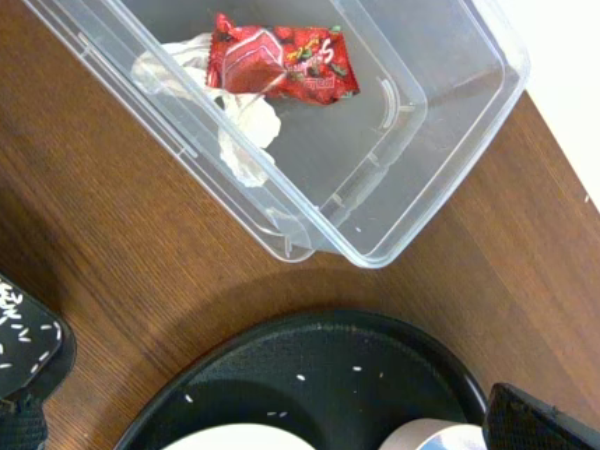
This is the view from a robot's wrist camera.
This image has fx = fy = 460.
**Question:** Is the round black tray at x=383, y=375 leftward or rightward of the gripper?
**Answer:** right

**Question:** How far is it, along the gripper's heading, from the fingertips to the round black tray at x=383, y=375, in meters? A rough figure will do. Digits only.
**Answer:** 0.22

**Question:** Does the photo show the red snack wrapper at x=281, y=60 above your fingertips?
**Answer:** yes

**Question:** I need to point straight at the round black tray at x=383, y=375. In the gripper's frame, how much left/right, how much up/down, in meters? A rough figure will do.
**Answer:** right 0.09; down 0.18

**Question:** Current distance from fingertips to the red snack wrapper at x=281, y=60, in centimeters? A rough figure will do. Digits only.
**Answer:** 27

